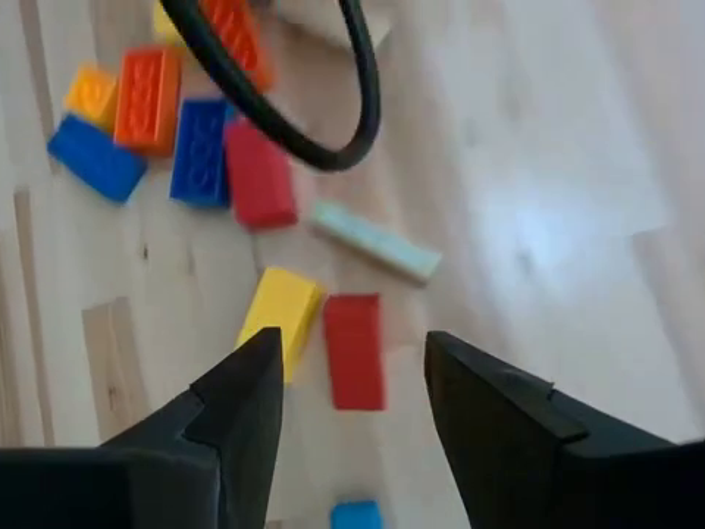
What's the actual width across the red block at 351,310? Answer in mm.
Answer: about 28 millimeters
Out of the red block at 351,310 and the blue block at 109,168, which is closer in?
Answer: the red block
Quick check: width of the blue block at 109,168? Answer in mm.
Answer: about 32 millimeters
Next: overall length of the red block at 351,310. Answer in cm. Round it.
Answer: about 6 centimeters
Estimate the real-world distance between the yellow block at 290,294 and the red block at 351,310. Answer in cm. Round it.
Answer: about 3 centimeters
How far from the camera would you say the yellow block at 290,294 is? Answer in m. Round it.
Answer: about 0.25 meters
